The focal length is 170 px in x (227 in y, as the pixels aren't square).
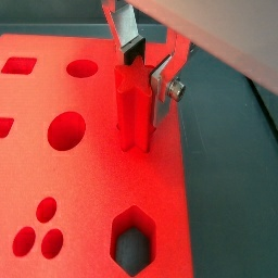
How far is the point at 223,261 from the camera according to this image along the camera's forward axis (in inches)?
6.48

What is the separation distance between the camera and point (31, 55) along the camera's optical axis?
0.205m

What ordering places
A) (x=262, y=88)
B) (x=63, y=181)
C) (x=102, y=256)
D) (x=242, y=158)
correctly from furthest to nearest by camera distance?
(x=262, y=88) > (x=242, y=158) > (x=63, y=181) > (x=102, y=256)

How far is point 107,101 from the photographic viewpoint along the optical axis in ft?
0.588

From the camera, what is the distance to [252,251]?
6.66 inches

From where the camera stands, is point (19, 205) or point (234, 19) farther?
point (19, 205)

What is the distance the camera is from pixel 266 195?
19.5 cm

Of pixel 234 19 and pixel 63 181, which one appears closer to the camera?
pixel 234 19

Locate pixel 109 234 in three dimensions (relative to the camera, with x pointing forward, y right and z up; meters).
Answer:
(0.122, -0.019, -0.052)

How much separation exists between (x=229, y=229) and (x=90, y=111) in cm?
17.3

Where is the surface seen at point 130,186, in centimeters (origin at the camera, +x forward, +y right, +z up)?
(13.9, -0.4, -2.9)

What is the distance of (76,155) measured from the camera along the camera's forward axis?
5.85 inches

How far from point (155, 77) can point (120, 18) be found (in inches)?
1.63

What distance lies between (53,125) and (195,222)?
0.542 feet

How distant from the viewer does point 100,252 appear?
116 millimetres

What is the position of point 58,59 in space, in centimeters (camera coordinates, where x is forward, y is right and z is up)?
(20.6, -9.5, 7.3)

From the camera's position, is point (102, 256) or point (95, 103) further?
point (95, 103)

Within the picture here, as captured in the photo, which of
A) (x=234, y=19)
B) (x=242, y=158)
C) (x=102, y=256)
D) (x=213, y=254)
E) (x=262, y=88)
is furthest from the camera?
(x=262, y=88)

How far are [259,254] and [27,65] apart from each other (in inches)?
11.94

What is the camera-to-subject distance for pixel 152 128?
142 millimetres

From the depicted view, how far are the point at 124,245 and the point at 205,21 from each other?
150mm

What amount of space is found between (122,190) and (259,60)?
0.355ft

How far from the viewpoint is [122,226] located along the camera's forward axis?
0.470 feet
